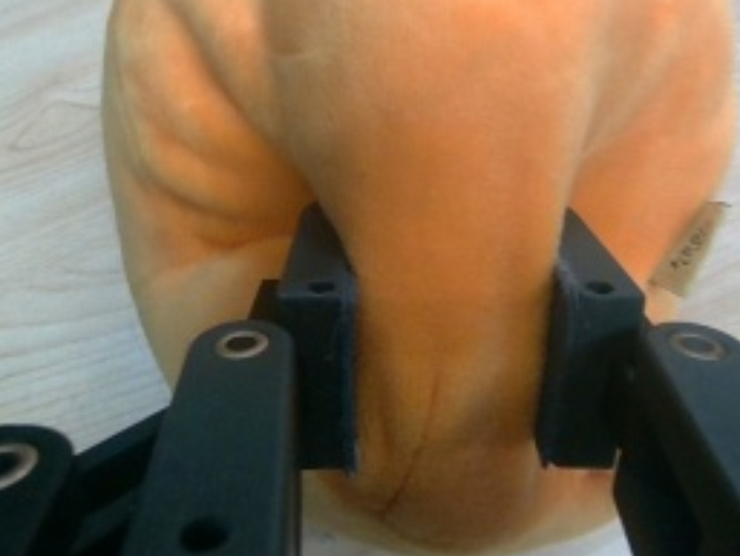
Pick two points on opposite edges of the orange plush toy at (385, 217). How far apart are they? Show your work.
Actual span ≈ 11.4 cm
Opposite edges: (119, 217), (689, 217)
Apparent span = 689 − 119 = 570 px
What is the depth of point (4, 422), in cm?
16.5
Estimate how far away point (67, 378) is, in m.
0.169
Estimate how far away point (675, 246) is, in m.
0.134
